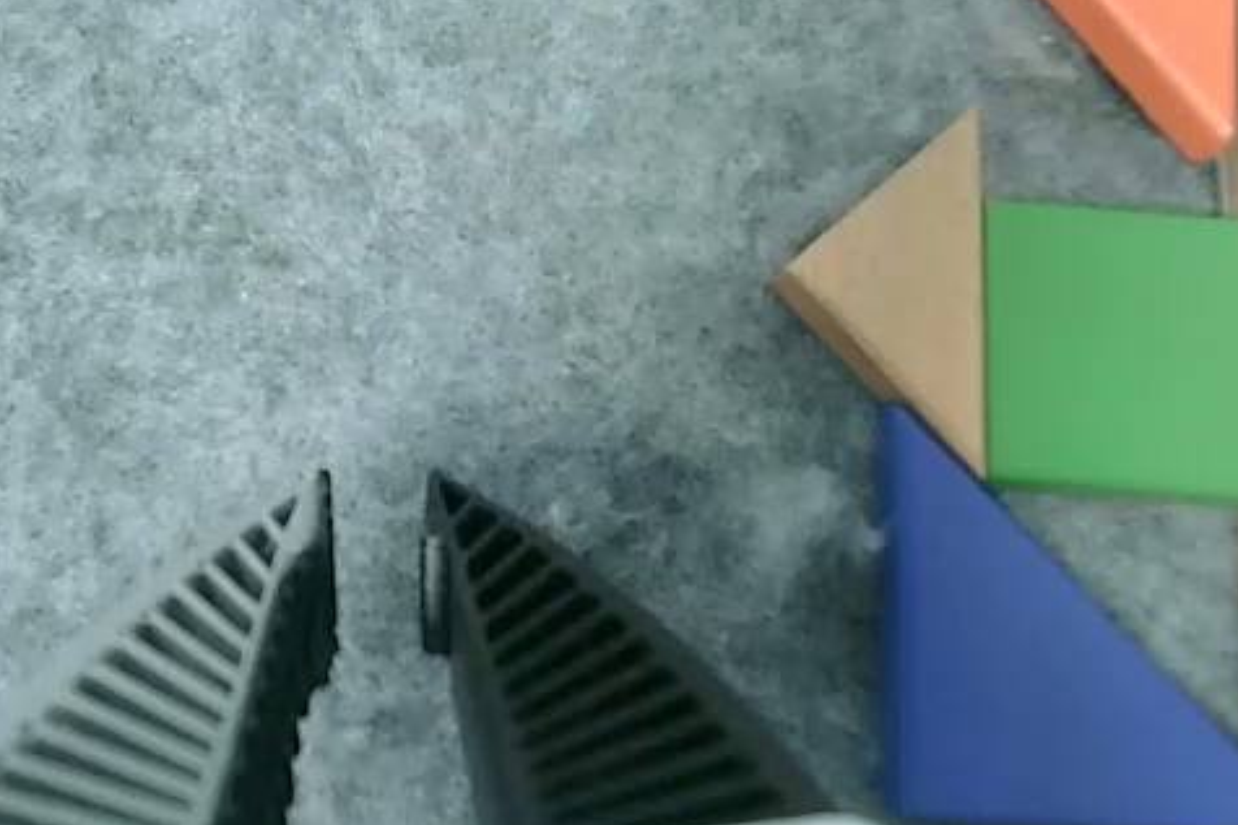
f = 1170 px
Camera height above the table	15.2 centimeters
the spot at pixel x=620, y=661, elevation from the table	4.8 centimeters
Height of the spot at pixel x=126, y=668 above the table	4.9 centimeters
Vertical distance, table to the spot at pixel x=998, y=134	0.0 centimeters
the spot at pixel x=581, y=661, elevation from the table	4.9 centimeters
